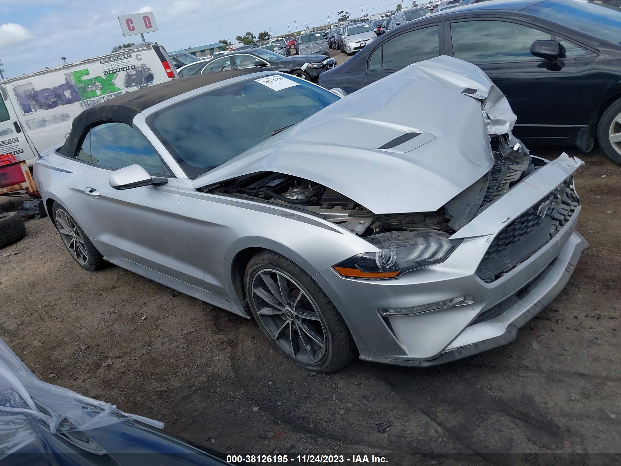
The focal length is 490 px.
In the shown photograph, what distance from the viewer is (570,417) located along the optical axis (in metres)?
2.17

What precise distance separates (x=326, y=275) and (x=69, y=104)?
856 centimetres

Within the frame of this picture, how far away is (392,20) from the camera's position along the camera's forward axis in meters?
22.3

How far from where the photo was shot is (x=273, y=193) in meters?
2.85

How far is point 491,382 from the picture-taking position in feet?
8.13

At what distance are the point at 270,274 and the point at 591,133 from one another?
3.59m

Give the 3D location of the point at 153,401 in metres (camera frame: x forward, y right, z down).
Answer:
(2.96, -0.94, 1.01)

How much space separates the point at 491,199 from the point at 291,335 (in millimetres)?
1343

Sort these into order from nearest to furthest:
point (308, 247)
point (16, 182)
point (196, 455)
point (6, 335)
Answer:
point (196, 455), point (308, 247), point (6, 335), point (16, 182)

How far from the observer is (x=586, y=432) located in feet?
6.82

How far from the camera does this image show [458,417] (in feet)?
7.58

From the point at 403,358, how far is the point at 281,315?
0.83 m

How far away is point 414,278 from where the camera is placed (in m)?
2.23

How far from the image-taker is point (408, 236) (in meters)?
2.38

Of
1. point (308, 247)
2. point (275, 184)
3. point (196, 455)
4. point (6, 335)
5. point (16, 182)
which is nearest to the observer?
point (196, 455)

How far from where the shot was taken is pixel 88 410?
1734 millimetres

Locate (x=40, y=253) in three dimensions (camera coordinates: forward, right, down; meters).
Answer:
(6.00, -3.29, 0.25)

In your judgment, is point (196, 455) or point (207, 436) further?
point (207, 436)

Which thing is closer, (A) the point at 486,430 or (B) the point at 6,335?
(A) the point at 486,430

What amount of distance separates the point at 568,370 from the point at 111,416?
2.10 m

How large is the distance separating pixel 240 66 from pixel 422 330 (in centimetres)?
1398

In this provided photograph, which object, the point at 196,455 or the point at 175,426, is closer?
the point at 196,455

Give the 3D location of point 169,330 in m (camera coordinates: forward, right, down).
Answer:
(3.69, -1.06, 0.73)
